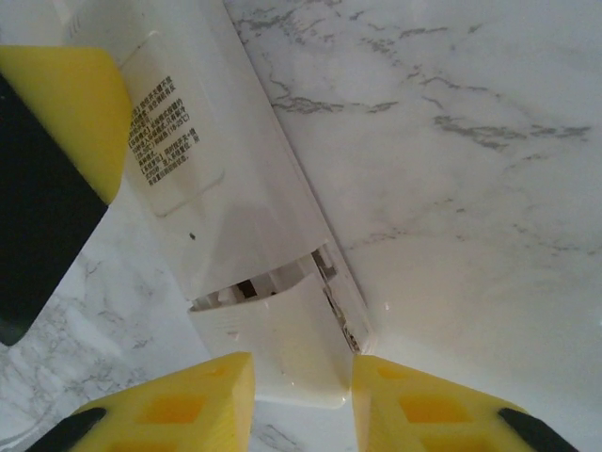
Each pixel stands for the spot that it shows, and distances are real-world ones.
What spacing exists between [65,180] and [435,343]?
9.8 centimetres

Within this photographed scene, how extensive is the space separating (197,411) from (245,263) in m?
0.039

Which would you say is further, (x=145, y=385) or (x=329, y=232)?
(x=329, y=232)

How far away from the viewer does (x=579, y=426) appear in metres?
0.090

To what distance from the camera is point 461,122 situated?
83mm

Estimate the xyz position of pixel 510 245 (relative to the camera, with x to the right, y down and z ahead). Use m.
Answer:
(0.049, 0.004, 0.086)

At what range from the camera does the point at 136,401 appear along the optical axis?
6.6 cm

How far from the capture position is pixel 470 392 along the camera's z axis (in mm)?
69

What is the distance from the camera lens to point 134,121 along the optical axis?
0.103 metres

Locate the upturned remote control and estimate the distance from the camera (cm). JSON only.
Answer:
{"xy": [216, 188], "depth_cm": 9.7}

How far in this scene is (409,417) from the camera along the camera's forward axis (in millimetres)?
70

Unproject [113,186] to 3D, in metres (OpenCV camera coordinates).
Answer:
(-0.043, -0.010, 0.084)

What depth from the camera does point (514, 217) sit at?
84 mm

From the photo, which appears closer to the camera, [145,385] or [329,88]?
[145,385]

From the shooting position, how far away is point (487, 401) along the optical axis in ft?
0.215

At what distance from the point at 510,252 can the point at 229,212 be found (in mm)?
70

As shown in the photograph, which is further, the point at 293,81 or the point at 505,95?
the point at 293,81

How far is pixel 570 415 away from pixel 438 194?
6.4 centimetres
